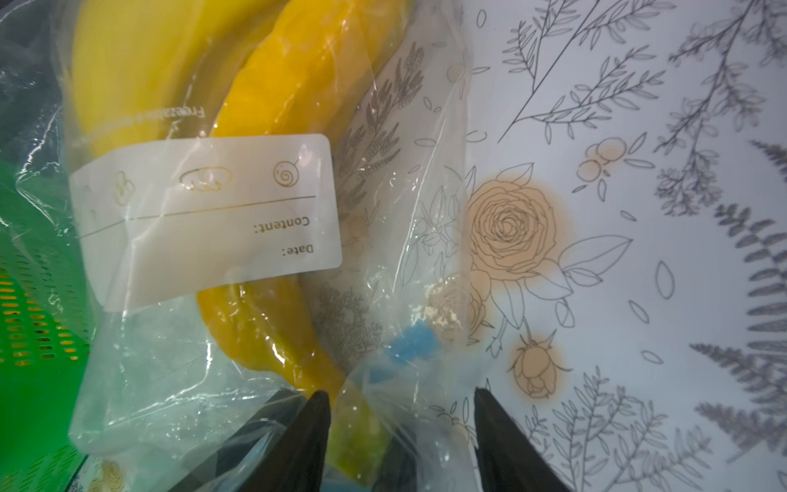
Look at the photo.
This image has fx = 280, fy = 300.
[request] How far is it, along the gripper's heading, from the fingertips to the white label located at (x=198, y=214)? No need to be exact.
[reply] 2 cm
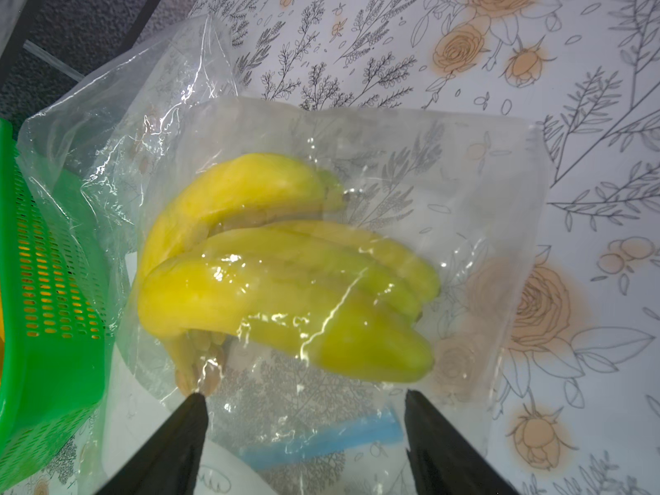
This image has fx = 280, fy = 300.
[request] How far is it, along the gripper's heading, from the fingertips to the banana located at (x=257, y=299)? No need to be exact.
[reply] 4 cm
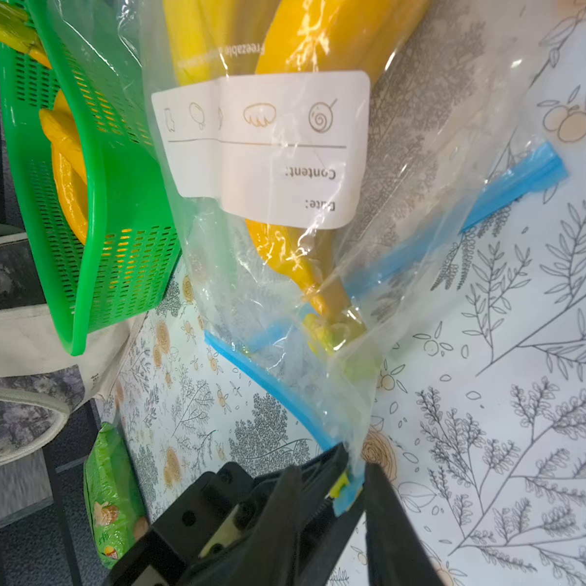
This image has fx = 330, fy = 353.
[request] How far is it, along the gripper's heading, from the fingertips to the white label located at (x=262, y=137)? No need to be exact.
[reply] 8 cm
